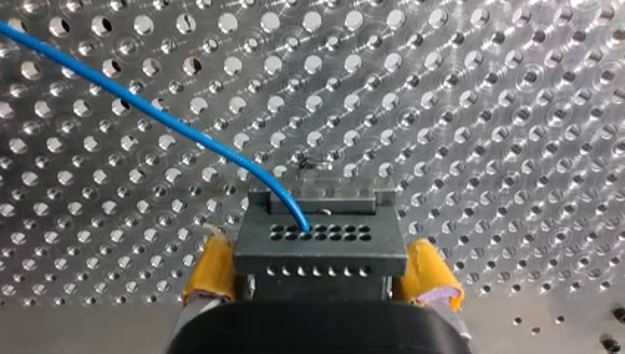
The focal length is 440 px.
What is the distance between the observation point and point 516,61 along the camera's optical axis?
223 mm

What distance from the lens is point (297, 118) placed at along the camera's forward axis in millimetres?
236

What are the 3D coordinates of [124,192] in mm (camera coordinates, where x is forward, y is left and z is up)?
(257, 109, -2)

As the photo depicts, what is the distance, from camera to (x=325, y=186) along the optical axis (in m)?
0.12

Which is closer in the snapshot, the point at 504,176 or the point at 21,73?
the point at 21,73

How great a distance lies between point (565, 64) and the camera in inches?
8.83

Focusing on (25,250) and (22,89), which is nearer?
(22,89)

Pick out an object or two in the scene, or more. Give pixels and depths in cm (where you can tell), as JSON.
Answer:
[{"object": "black connector", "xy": [320, 247], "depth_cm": 10.8}, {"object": "blue cable", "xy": [183, 126]}]

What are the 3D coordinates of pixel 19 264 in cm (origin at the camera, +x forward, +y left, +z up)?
(27.8, 18.4, -4.7)

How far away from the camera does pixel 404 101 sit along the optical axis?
9.14 inches

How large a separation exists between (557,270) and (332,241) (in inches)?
9.36

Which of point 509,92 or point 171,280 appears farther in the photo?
point 171,280

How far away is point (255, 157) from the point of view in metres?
0.25

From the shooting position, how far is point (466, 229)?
10.69 inches

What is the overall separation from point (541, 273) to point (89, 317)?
0.30m

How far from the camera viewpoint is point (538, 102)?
23.4 cm

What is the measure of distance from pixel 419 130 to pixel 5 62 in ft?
0.70

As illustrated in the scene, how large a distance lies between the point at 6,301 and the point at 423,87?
29.5 centimetres
